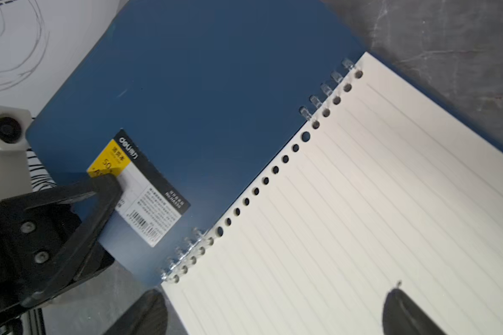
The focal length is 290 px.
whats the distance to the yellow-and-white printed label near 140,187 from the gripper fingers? approx. 13.8cm
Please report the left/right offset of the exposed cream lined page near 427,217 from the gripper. right: 7.5cm
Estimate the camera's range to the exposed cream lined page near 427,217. approx. 14.1cm
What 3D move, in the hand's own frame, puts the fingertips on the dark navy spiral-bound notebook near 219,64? left: 3.8cm; up: 4.6cm; forward: 12.7cm
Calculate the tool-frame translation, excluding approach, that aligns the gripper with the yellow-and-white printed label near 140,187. left: 9.3cm; down: 2.6cm
